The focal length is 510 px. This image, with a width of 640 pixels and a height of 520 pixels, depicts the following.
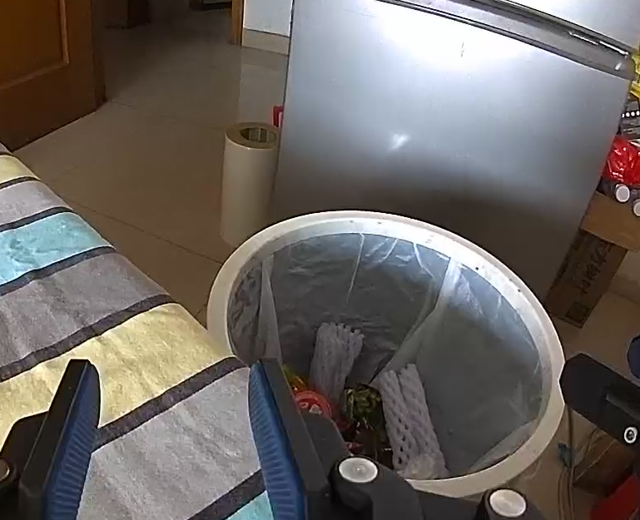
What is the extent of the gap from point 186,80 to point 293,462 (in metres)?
2.06

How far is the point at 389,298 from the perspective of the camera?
44.3 cm

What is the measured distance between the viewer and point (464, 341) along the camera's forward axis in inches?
15.93

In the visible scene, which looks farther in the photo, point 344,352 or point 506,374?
point 344,352

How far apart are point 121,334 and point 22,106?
1363 millimetres

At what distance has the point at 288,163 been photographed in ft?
2.61

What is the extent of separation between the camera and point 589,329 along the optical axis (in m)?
1.08

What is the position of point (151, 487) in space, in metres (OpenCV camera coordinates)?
(-0.056, 0.082, 0.162)

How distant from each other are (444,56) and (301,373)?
1.409 feet

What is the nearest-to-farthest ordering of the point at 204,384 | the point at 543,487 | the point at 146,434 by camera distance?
the point at 146,434 → the point at 204,384 → the point at 543,487

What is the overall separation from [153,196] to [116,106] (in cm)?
62.8

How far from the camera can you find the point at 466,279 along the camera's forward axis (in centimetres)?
40.2

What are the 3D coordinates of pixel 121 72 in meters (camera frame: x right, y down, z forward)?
(-0.800, -0.789, 1.913)

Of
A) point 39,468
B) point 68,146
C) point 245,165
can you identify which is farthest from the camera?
point 68,146

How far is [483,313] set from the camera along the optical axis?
0.39m

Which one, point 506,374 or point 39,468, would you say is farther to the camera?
point 506,374

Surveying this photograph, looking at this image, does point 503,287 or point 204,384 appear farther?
point 503,287

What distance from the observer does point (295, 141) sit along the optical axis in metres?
0.77

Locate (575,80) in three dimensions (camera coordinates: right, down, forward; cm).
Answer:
(33.6, -21.3, 56.2)

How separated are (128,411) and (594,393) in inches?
6.71

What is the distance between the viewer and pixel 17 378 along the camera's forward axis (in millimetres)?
183

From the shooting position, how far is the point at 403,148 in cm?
70.3

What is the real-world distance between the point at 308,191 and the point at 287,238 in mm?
440
